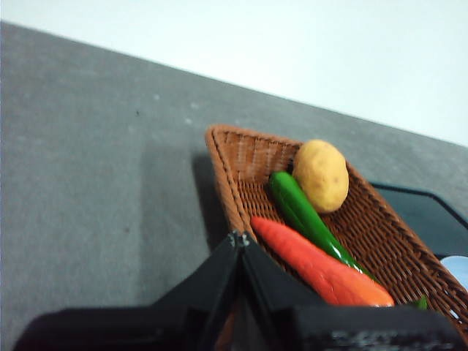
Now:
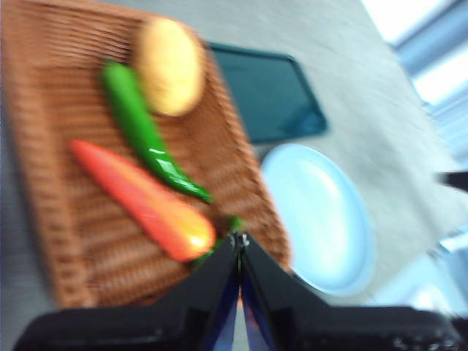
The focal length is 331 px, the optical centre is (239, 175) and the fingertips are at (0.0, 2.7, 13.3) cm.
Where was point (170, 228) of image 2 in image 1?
[349, 288]
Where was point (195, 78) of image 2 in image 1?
[345, 178]
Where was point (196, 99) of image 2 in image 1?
[346, 197]
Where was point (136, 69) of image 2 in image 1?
[298, 175]
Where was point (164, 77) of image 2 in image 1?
[322, 174]
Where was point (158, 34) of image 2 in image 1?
[314, 147]
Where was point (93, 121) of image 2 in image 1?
[267, 212]
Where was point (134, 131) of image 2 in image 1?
[300, 216]
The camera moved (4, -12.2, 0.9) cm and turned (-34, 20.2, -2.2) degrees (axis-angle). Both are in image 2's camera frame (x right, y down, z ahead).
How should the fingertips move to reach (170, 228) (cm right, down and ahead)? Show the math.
Same point in image 1: (349, 288)
Lens distortion: small
Without the rotation = (349, 288) rotated by (34, -20.2, 2.2) degrees = (224, 84)
Shift in y = 84 - 228 = -144 px
Pixels from centre = 84 - 175 = -91 px
Depth = (focal length * move down - pixels from centre * move ahead) / shift = (331 * (-12.2) - (-91) * 0.9) / (-144) = (-4038.2 - (-81.9)) / (-144) = -3956.3 / (-144) = 27.5 cm
Right of the camera = (x - centre x) * depth / focal length = (170 - 239) * 27.5 / 331 = -5.7 cm
Down from the camera = (y - centre y) * depth / focal length = (228 - 175) * 27.5 / 331 = 4.4 cm
Offset = (right, down, depth) - fingertips = (-5.7, 4.4, 27.5) - (0.0, 2.7, 13.3) = (-5.7, 1.7, 14.2) cm
If I closed now, would that point be between the fingertips? no
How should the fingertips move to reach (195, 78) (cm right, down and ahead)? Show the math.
Same point in image 1: (345, 178)
Lens distortion: small
Without the rotation = (345, 178) rotated by (34, -20.2, 2.2) degrees = (234, -37)
Shift in y = -37 - 78 = -115 px
Pixels from centre = -37 - 175 = -212 px
Depth = (focal length * move down - pixels from centre * move ahead) / shift = (331 * (-12.2) - (-212) * 0.9) / (-115) = (-4038.2 - (-190.8)) / (-115) = -3847.4 / (-115) = 33.5 cm
Right of the camera = (x - centre x) * depth / focal length = (195 - 239) * 33.5 / 331 = -4.5 cm
Down from the camera = (y - centre y) * depth / focal length = (78 - 175) * 33.5 / 331 = -9.8 cm
Offset = (right, down, depth) - fingertips = (-4.5, -9.8, 33.5) - (0.0, 2.7, 13.3) = (-4.5, -12.5, 20.2) cm
If I closed now, would that point be between the fingertips? no
